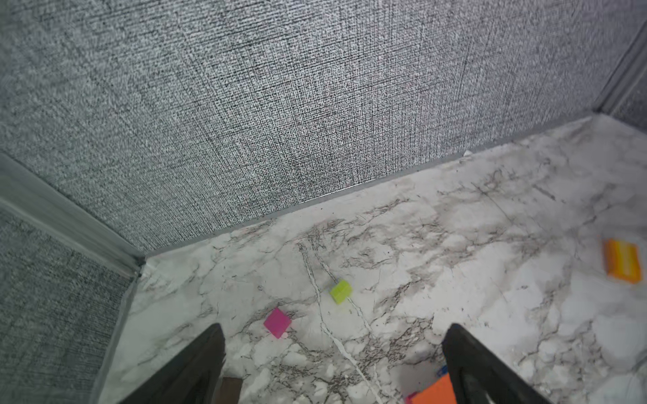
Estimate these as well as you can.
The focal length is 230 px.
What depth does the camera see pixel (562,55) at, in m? 0.478
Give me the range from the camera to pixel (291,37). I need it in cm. 34.5
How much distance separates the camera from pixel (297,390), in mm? 304
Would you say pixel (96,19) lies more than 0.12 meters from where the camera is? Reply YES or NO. YES
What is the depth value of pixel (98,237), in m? 0.447
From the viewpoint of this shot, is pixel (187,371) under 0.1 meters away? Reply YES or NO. YES
